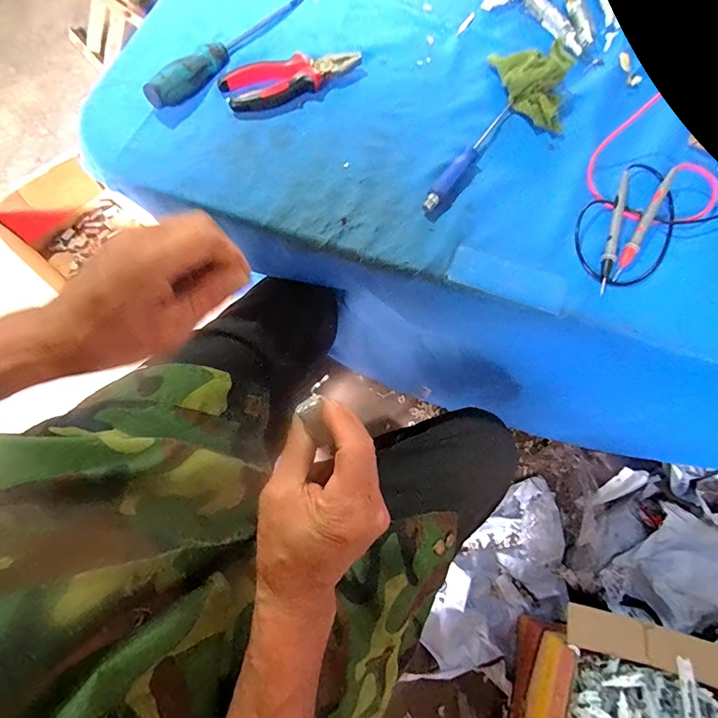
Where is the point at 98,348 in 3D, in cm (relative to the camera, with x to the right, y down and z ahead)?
(-15.4, -0.6, 24.6)

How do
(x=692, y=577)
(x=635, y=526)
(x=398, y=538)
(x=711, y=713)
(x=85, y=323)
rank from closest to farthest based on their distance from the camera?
(x=85, y=323)
(x=398, y=538)
(x=711, y=713)
(x=692, y=577)
(x=635, y=526)

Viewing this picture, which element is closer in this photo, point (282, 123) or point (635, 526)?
point (282, 123)

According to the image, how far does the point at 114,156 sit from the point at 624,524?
1073mm

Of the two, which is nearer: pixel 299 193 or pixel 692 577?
pixel 299 193

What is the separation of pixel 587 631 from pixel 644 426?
38.4cm

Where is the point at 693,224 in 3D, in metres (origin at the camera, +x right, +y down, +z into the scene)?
(0.355, -0.143, 0.440)

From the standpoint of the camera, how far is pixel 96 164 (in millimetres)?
441

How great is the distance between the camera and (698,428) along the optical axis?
54.8 cm

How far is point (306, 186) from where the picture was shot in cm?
43.5

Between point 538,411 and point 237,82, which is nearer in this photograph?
point 237,82

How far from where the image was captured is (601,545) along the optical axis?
0.87 m

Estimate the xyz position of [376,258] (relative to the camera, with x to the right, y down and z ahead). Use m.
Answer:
(0.018, -0.100, 0.414)

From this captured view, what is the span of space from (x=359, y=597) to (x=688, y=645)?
0.67 metres

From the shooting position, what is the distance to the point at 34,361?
0.24 meters

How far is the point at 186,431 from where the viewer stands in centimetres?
44.2

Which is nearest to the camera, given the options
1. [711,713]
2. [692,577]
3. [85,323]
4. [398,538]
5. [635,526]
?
[85,323]

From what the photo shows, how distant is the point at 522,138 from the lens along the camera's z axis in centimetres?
47.1

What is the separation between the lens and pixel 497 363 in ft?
2.05

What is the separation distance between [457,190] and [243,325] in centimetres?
29.2

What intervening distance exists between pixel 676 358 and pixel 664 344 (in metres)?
0.02

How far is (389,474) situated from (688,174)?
464 millimetres

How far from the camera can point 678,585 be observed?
781 millimetres
